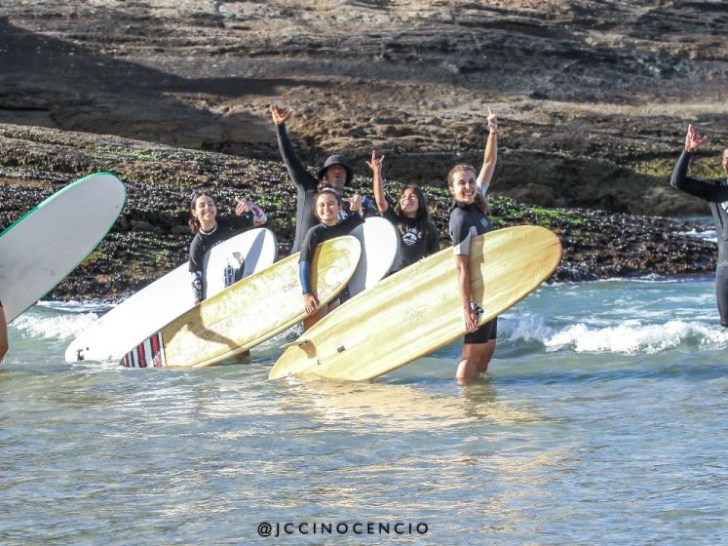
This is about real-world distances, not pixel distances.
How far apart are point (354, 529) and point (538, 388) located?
6.49m

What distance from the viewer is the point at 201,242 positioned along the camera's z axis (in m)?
19.2

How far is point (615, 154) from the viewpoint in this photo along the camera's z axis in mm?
55581

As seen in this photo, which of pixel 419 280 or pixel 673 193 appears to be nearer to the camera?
pixel 419 280

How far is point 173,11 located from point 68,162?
33.2 meters

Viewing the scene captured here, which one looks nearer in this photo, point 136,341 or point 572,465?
point 572,465

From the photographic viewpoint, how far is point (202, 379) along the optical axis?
17.9m

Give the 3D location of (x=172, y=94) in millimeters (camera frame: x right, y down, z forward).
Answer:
(-4746, -4444, 61618)

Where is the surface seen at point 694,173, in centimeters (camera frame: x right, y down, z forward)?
(730, -221, 5491)

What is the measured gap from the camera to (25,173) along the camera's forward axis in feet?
114

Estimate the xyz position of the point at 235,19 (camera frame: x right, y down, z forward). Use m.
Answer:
(-3.58, -7.07, 69.10)

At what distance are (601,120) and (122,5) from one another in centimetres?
1610

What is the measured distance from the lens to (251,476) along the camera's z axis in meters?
11.9

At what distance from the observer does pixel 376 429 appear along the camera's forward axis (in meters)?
13.8

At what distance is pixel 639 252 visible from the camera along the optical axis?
105ft

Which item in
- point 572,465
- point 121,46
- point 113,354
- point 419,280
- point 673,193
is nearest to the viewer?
point 572,465

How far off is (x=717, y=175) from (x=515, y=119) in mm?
6660

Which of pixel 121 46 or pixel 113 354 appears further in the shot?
pixel 121 46

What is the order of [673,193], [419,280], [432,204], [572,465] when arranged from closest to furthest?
[572,465]
[419,280]
[432,204]
[673,193]

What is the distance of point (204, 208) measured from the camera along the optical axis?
749 inches

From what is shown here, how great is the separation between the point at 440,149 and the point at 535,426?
131ft

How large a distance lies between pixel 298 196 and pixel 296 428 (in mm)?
5172

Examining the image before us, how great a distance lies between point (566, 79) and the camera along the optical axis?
66.7 meters
